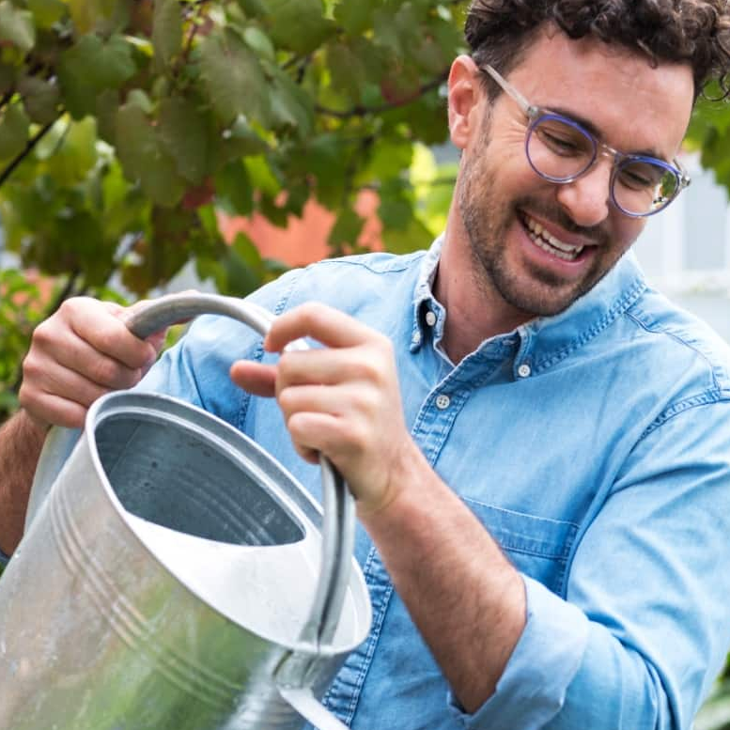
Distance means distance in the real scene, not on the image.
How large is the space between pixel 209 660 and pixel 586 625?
327 millimetres

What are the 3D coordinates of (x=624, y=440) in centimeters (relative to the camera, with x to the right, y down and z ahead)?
(22, 6, 150)

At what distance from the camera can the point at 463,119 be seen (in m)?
1.71

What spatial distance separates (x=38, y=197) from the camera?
3465mm

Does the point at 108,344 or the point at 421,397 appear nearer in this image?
the point at 108,344

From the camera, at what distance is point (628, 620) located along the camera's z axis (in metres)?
1.32

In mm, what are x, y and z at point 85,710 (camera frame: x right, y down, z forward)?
(-172, 213, 1086)

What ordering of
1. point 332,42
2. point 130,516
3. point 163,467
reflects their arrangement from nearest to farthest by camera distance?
point 130,516 → point 163,467 → point 332,42

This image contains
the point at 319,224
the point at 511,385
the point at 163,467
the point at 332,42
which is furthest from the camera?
the point at 319,224

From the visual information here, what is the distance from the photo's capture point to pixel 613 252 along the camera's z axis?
152 centimetres

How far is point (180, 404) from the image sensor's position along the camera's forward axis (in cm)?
125

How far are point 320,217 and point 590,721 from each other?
964 cm

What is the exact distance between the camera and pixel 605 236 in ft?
4.95

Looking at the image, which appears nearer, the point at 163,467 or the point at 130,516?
the point at 130,516

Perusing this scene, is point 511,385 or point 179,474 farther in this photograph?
point 511,385

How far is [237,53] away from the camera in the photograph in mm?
2602

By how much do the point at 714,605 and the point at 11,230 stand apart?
244 cm

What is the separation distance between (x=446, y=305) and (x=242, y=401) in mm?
217

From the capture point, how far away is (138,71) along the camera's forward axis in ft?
9.09

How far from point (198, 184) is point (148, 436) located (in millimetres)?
1530

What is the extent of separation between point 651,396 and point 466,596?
1.22ft

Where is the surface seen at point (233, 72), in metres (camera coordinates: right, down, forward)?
(-0.19, -0.42, 2.58)

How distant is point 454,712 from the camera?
1.43 meters
